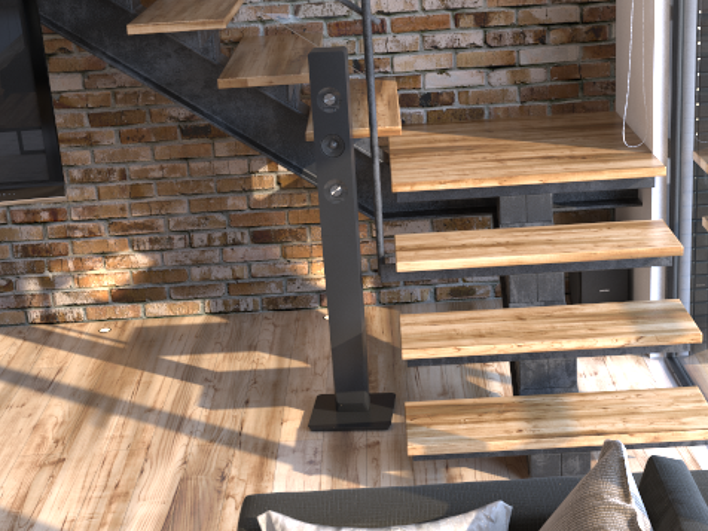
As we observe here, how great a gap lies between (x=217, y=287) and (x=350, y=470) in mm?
1558

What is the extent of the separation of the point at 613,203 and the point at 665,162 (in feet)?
0.98

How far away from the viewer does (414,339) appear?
3953mm

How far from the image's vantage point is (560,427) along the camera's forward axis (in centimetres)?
374

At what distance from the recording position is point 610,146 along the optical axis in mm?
4549

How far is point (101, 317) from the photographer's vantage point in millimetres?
5375

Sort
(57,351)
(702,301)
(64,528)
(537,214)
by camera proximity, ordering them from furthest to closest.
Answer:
(57,351) > (537,214) > (702,301) > (64,528)

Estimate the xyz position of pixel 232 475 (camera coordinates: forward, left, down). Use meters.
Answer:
(3.99, 0.37, 0.64)

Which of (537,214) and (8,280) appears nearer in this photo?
(537,214)

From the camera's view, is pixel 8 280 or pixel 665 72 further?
pixel 8 280

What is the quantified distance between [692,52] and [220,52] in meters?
1.62

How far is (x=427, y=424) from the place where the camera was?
3.81m

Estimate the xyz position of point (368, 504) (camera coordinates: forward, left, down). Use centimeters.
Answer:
(255, -3, 46)

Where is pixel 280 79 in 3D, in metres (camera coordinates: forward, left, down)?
(4.16, 0.23, -0.58)

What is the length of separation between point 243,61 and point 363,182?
0.62 m

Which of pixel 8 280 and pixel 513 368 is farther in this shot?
pixel 8 280

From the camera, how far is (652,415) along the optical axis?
3773 millimetres

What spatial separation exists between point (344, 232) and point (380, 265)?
16 cm

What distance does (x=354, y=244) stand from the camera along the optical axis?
13.5ft

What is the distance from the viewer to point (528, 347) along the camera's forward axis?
3.87m

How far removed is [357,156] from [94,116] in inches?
44.2

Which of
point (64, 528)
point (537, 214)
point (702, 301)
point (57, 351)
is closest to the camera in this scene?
point (64, 528)

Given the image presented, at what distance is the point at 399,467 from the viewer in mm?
3967
